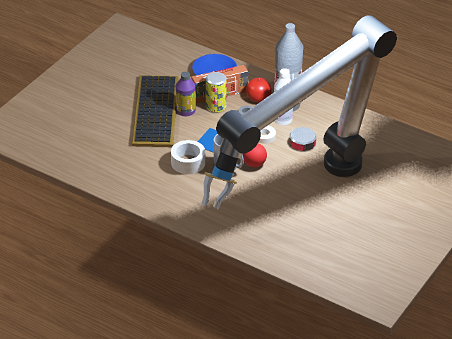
camera to the keyboard at pixel (155, 111) distance pls
15.9 feet
Which one is closer to the lens, the surface at (359, 58) or the surface at (376, 108), in this image?
The surface at (359, 58)
Find the distance between the can at pixel (216, 92) and the camera.
15.8 feet
Report the point-to-point distance between the surface at (7, 133) and the can at pixel (216, 92).
2.2 feet
In this photo, does the surface at (222, 44) lie less than 9 feet from the point the shot was taken from? Yes or no?
No
If you stretched a string from the keyboard at pixel (155, 111) straight to the surface at (424, 252), how long would it be?
3.4 feet
How far is the surface at (98, 306) from where the picture was taken?
16.6 feet
